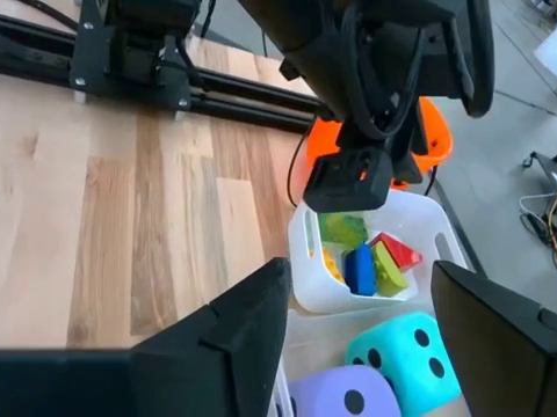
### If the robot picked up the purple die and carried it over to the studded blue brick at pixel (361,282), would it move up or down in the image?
up

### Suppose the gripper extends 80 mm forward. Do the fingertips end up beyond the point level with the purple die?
no

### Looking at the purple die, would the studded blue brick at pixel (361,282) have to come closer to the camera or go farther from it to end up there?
closer

